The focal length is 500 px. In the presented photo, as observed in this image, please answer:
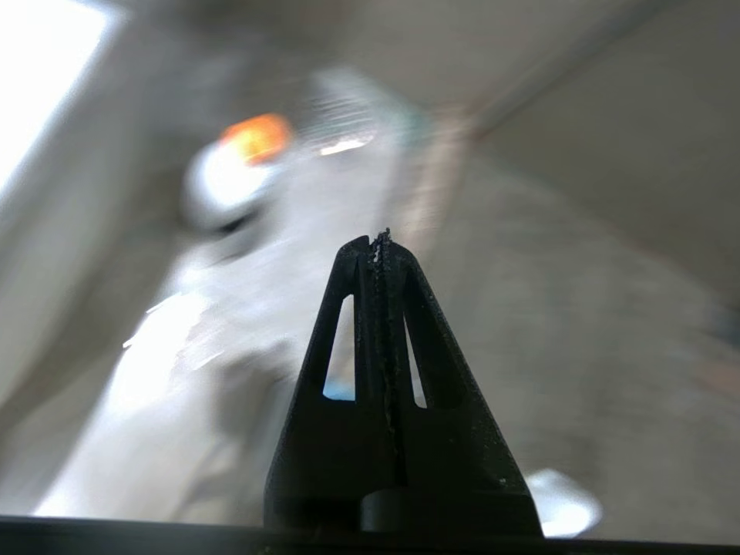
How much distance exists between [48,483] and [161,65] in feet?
1.644

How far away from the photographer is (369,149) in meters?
0.698

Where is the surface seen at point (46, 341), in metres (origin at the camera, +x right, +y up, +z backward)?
(-0.349, -0.069, -0.502)

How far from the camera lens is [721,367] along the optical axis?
0.844 meters

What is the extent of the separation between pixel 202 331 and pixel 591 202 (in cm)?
56.6

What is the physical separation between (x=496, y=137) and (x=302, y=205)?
0.270m

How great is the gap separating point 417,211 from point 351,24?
0.796 feet

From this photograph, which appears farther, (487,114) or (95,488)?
(487,114)

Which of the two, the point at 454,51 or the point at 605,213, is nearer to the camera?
the point at 454,51

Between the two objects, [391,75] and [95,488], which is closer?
[95,488]

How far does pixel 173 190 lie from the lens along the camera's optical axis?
58.0cm

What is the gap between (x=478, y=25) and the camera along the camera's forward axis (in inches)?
20.54

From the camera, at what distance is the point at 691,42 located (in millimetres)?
462

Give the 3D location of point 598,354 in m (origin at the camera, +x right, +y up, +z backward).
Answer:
(0.331, -0.112, -0.752)

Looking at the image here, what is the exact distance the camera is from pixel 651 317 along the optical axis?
80.6 centimetres

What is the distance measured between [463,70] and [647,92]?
0.189 m

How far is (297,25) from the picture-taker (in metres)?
0.622

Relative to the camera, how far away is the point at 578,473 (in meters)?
0.704

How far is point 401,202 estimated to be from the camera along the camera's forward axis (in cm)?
65.6

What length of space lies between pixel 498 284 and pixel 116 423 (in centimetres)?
51.3

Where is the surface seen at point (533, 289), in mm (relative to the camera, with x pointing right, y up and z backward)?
(229, -16, -724)
